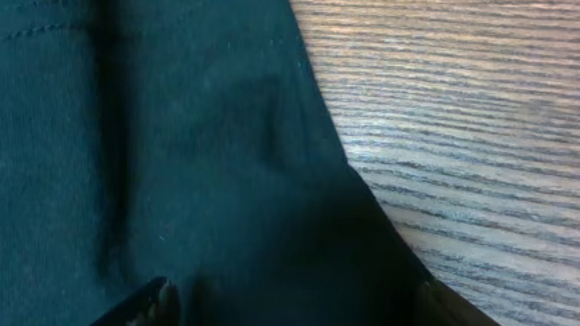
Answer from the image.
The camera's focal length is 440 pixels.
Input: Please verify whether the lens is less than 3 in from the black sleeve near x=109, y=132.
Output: No.
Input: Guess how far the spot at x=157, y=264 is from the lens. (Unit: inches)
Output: 4.4 in.
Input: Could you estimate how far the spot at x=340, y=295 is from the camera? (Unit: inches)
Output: 4.1 in.
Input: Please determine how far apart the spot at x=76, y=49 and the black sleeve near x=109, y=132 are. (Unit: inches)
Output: 0.9 in.
